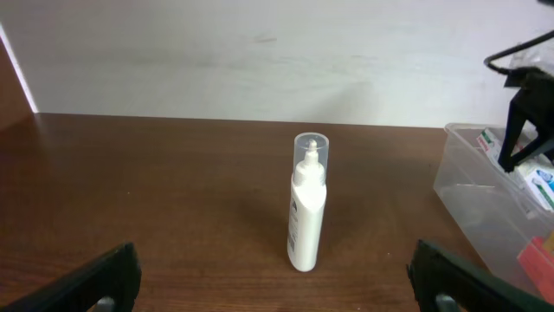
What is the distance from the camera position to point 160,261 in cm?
29.5

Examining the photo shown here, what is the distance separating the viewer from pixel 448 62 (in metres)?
0.554

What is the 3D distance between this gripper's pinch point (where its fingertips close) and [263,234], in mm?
245

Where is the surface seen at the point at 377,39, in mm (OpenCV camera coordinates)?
(191, -225, 536)

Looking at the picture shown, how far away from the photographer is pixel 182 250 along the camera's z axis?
0.308m

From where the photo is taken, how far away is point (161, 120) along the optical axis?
0.611 m

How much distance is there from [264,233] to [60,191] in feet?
0.972

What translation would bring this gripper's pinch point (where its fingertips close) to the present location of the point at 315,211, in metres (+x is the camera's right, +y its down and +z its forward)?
(0.033, 0.013, 0.146)

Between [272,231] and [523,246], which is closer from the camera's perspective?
[523,246]

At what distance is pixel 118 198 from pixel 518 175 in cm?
49.7

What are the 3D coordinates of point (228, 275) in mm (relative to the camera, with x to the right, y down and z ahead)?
(-50, 119, 283)

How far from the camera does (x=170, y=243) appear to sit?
12.40 inches

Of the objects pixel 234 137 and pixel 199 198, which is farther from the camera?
pixel 234 137

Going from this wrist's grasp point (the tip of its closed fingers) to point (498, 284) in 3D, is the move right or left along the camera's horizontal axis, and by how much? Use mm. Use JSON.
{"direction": "right", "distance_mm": 52}

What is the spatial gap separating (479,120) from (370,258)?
0.496 meters

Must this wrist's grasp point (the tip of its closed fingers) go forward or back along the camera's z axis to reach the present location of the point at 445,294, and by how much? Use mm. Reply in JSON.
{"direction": "back", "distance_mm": 18}

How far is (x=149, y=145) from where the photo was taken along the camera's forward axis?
0.513 m

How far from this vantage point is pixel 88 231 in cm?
32.6

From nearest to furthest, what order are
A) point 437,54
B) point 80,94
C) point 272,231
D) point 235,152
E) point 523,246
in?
point 523,246, point 272,231, point 235,152, point 437,54, point 80,94

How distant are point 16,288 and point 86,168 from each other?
215mm

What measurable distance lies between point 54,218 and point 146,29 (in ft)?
1.228

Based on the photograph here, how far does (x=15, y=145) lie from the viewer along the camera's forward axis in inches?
19.62

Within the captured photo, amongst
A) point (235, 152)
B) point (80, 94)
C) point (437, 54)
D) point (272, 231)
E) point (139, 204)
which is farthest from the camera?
point (80, 94)

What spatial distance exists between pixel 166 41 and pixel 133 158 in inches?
9.48

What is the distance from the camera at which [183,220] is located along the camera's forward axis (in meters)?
0.349

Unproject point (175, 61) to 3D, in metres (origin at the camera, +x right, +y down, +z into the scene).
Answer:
(-0.207, -0.193, 0.564)

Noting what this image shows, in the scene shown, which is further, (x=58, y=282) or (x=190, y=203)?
(x=190, y=203)
